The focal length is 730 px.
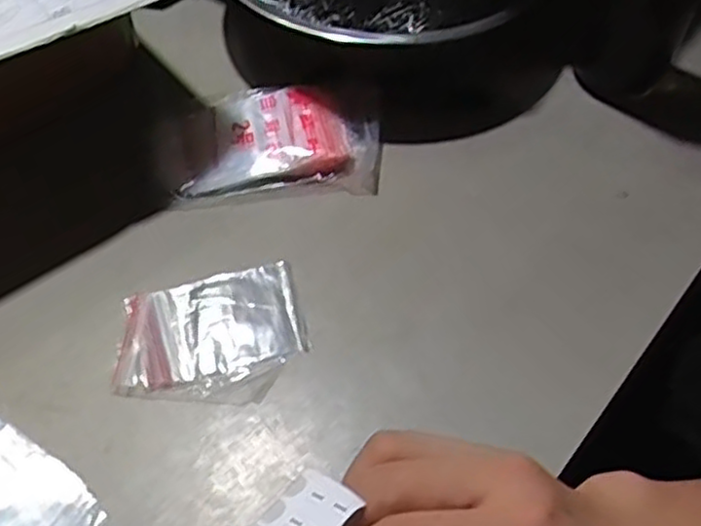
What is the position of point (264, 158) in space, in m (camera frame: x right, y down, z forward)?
(-0.057, -0.069, 0.481)

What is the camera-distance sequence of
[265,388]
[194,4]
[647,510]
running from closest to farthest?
1. [647,510]
2. [265,388]
3. [194,4]

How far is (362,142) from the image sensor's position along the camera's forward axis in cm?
49.8

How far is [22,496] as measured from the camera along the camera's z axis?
35.6cm

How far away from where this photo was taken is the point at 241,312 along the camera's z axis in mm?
423

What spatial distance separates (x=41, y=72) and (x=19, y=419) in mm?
235

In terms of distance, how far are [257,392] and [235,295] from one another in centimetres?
6.5

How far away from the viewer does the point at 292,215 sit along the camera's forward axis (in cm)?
47.1

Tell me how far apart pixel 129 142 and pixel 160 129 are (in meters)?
0.025

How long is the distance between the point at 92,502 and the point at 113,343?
8.8 centimetres

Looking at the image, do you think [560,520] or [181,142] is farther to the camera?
[181,142]

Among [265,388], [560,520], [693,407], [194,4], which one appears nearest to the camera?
[560,520]

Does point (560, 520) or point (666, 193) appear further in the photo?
point (666, 193)

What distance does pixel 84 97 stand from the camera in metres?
0.494

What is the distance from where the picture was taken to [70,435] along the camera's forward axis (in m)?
0.377

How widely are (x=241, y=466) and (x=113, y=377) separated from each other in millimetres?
87

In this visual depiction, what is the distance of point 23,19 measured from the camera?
0.385 m

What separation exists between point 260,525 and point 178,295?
196mm

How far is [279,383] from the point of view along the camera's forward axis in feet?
1.310

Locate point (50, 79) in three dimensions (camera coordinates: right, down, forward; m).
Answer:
(-0.199, -0.122, 0.487)

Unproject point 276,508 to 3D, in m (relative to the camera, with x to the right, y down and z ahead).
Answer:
(-0.026, 0.088, 0.262)

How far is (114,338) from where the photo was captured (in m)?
0.411

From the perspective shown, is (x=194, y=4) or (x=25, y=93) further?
(x=194, y=4)
